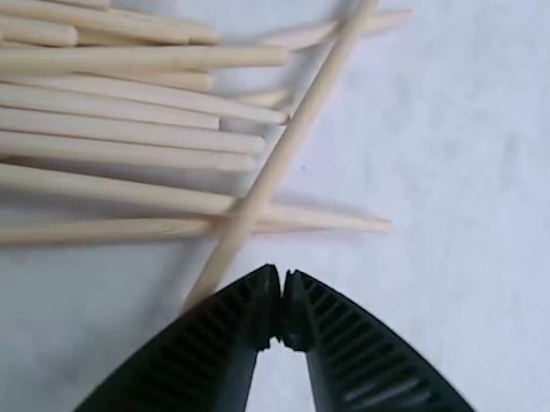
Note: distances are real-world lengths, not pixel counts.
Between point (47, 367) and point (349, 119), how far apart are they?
11.4 cm

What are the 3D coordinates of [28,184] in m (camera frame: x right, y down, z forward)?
(-0.064, -0.006, 0.141)

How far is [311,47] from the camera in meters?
0.169

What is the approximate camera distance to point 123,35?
0.497ft

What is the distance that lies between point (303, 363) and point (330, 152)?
0.219ft

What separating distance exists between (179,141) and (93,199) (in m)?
0.029

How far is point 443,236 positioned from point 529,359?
0.167 ft

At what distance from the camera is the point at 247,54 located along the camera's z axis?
158 millimetres

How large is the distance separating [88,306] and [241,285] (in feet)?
0.154

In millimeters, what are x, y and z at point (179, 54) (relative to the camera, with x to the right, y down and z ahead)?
(-27, -43, 152)

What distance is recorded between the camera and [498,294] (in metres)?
0.169

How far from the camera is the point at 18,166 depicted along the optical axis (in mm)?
147

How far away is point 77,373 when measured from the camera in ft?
0.474

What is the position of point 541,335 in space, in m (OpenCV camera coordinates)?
(0.091, 0.044, 0.170)

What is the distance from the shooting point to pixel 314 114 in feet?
0.531

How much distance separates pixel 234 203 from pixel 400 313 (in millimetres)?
64

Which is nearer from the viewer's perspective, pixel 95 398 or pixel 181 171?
pixel 95 398

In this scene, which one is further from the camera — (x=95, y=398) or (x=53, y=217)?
(x=53, y=217)

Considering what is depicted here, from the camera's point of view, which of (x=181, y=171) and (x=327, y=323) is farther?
(x=181, y=171)

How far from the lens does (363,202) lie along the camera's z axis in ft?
0.547

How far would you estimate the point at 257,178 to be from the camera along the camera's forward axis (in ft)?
0.510
